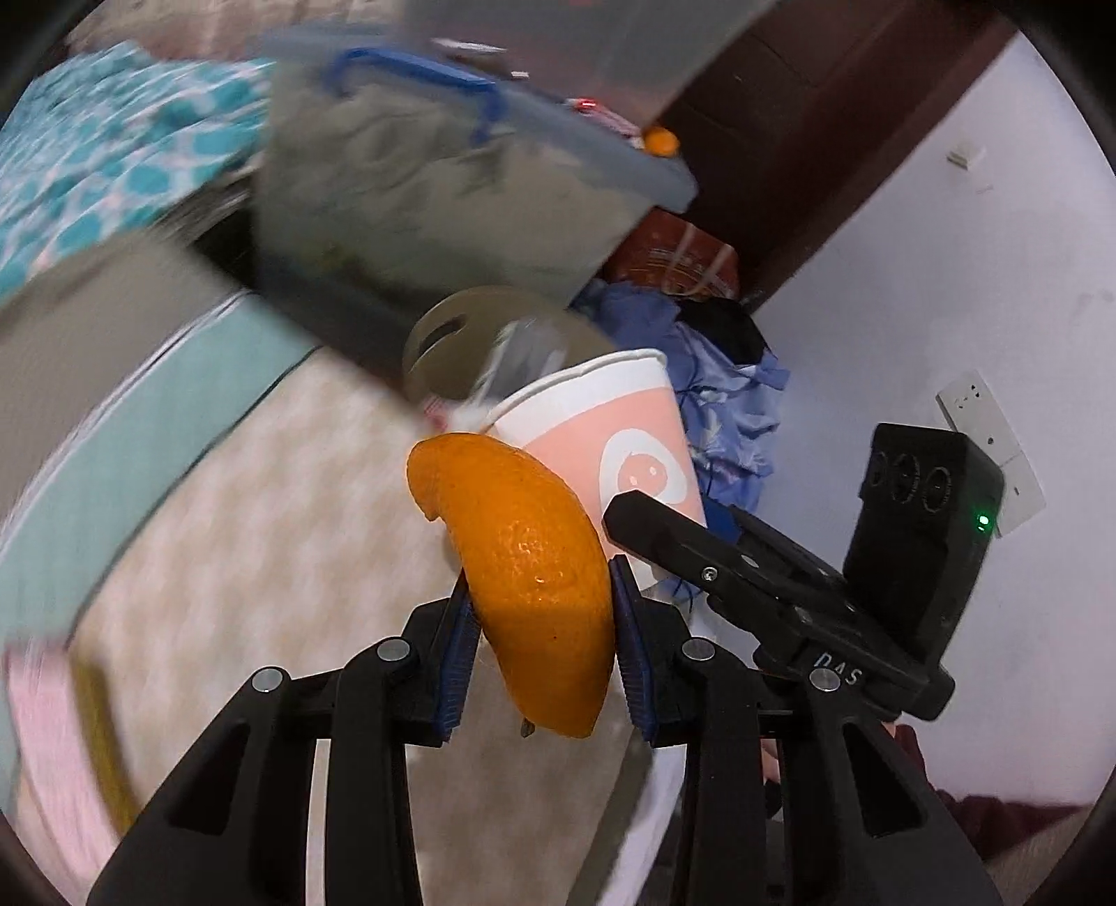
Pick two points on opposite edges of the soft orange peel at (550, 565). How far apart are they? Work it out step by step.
True size ≈ 3.5 cm
Opposite edges: (472, 604), (599, 542)
Size in the image = √((599 - 472)² + (604 - 542)²) = 141 px
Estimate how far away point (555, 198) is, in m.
0.305
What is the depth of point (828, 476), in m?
0.643
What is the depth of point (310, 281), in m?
0.407
